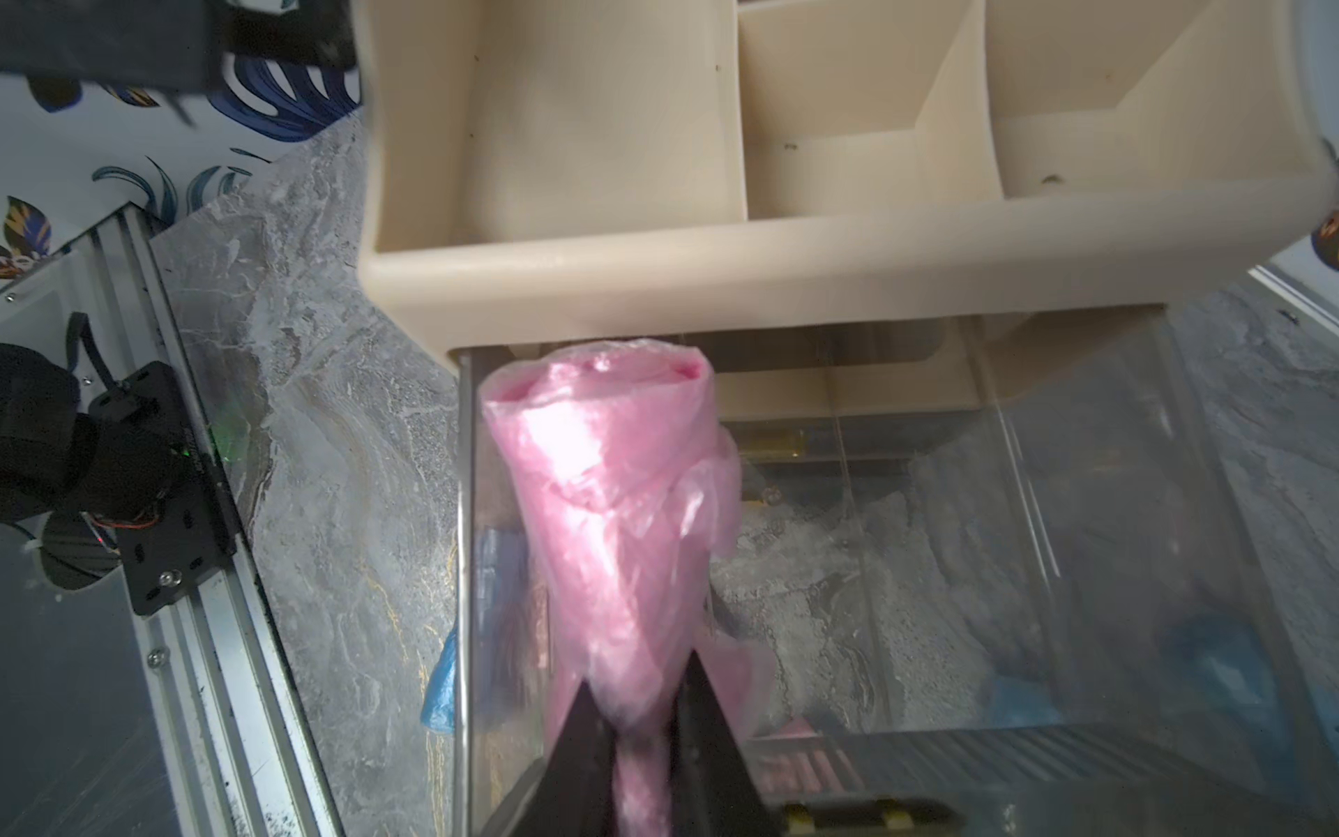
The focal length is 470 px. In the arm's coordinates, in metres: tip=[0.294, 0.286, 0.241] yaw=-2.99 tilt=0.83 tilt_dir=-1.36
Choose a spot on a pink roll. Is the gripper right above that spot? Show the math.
Pink roll: at (616, 507)
Going straight down, the gripper lands at: (651, 676)
Error right in the picture ≈ -0.004 m
Error up in the picture ≈ 0.026 m
Picture right, in the arm's axes = (cos(yaw), sin(yaw)) = (cos(-2.99), sin(-2.99)) = (-0.989, -0.151)
Picture up, in the arm's axes = (-sin(yaw), cos(yaw)) = (0.151, -0.989)
Move = error right · picture right + error up · picture up = -0.004 · (-0.989, -0.151) + 0.026 · (0.151, -0.989) = (0.008, -0.025) m
Goal = tip + move = (0.294, 0.286) + (0.008, -0.025) = (0.302, 0.261) m
Length of the move = √(0.008² + (-0.025)²) = 0.026 m
Lined up (within 0.02 m)? 0.026 ≥ 0.02, so no
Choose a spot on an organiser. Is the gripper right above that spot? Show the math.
Organiser: at (724, 274)
Going straight down, the gripper lands at: (651, 676)
Error right in the picture ≈ 0.017 m
Error up in the picture ≈ 0.076 m
Picture right, in the arm's axes = (cos(yaw), sin(yaw)) = (cos(-2.99), sin(-2.99)) = (-0.989, -0.151)
Picture up, in the arm's axes = (-sin(yaw), cos(yaw)) = (0.151, -0.989)
Move = error right · picture right + error up · picture up = 0.017 · (-0.989, -0.151) + 0.076 · (0.151, -0.989) = (-0.005, -0.078) m
Goal = tip + move = (0.294, 0.286) + (-0.005, -0.078) = (0.289, 0.208) m
Length of the move = √((-0.005)² + (-0.078)²) = 0.078 m
Lined up (within 0.02 m)? 0.078 ≥ 0.02, so no
